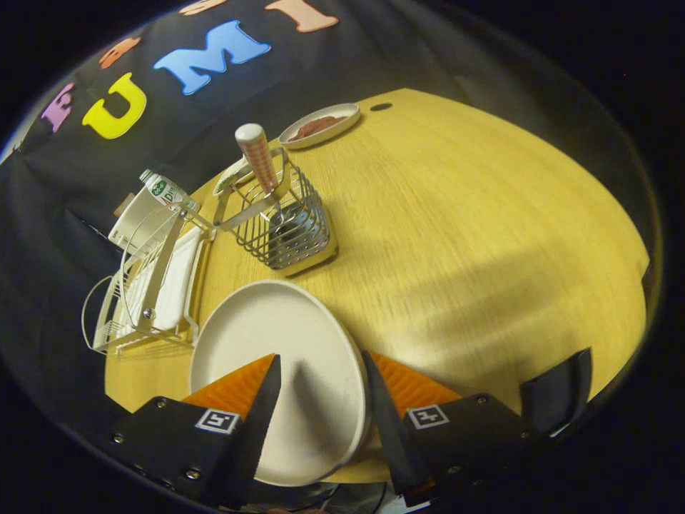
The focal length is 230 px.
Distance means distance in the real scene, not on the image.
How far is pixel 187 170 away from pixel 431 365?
959 millimetres

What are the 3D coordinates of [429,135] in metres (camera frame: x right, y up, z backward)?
(0.141, 0.217, -0.301)

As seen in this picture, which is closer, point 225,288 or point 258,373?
point 258,373

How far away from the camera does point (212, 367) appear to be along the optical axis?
0.196 m

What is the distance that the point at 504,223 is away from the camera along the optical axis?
17.2 cm

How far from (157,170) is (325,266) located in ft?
2.893

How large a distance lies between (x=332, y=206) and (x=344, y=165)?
0.105m

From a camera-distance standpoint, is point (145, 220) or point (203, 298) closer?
point (203, 298)

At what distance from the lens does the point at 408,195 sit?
0.242 meters

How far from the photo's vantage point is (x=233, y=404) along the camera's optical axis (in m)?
0.076

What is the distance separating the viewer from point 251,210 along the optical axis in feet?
0.558

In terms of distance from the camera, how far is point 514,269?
0.485ft

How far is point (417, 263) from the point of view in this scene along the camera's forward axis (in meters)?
0.191

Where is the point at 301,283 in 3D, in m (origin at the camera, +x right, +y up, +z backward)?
(-0.041, -0.030, -0.230)

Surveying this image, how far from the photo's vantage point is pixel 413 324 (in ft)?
0.527

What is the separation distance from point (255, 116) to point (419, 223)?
74.2 cm

